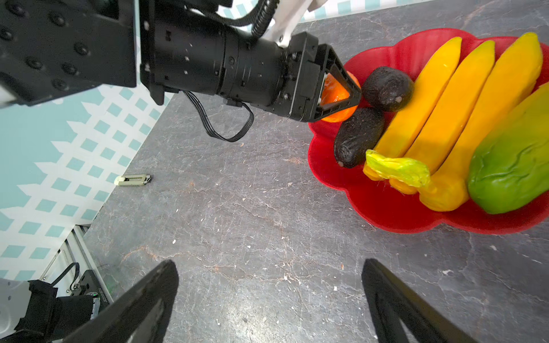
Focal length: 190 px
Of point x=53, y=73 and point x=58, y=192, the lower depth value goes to point x=53, y=73.
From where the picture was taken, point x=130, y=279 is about 38.8 cm away.
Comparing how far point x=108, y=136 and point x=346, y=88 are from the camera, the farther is point x=108, y=136.
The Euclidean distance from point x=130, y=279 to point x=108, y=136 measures 42.7 cm.
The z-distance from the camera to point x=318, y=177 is 24.4 cm.
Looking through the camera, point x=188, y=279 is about 32.7 cm away.
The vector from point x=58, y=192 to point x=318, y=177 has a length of 72.0 cm.
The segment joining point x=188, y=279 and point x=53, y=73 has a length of 31.8 cm.
